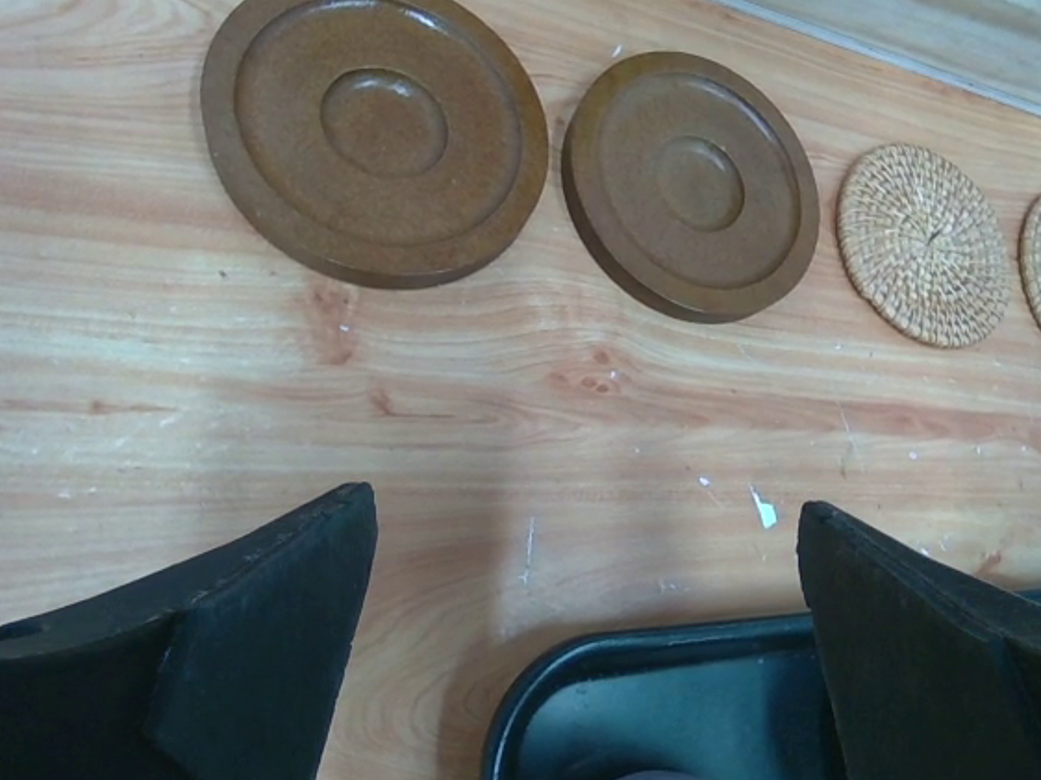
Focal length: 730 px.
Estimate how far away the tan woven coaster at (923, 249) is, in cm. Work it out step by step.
Real span ≈ 9.9 cm
Edge pixels: (850, 172), (999, 322)
Apparent span = √((999 - 850)² + (322 - 172)²) = 211 px
Depth = focal length × real span / apparent span = 730 × 9.9 / 211 = 34.3 cm
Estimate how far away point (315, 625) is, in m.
0.118
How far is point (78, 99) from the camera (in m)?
0.209
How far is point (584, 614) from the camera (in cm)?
23.6
